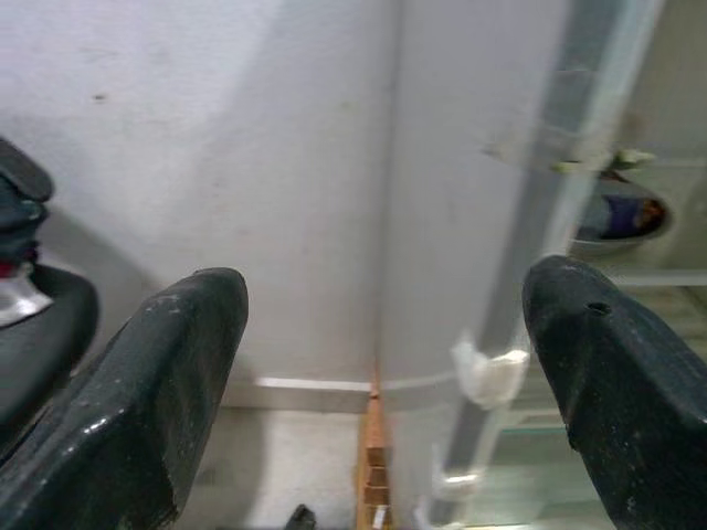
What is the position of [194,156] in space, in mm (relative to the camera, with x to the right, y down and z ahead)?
(-244, -167, 671)

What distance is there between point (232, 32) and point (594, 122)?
0.530 metres

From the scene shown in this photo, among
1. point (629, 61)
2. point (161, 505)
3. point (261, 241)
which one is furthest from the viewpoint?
point (261, 241)

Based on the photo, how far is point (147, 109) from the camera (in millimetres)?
632

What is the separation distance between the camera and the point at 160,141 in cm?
65.9

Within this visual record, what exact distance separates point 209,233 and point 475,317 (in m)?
0.602

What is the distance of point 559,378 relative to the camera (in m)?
0.084

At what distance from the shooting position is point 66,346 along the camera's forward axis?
56.8cm

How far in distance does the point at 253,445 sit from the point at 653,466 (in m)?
0.966

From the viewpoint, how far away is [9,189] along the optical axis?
21.61 inches

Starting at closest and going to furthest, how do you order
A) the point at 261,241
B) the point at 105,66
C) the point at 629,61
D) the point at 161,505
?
the point at 161,505 → the point at 629,61 → the point at 105,66 → the point at 261,241

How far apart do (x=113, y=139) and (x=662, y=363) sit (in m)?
0.750

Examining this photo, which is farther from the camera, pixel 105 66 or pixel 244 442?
pixel 244 442

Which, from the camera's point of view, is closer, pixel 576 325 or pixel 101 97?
pixel 576 325

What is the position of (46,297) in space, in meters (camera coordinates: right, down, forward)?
(-0.402, 0.040, 0.574)

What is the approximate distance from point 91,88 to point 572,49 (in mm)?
664

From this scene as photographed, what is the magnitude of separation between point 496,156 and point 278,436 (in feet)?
2.865

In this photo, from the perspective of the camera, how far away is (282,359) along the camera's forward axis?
91.7 cm

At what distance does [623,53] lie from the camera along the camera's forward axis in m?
0.161

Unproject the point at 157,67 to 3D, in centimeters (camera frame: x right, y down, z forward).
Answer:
(-27.0, -27.1, 59.9)

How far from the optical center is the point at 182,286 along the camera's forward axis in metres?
0.081

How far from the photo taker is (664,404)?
57mm

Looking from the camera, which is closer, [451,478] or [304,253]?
[451,478]
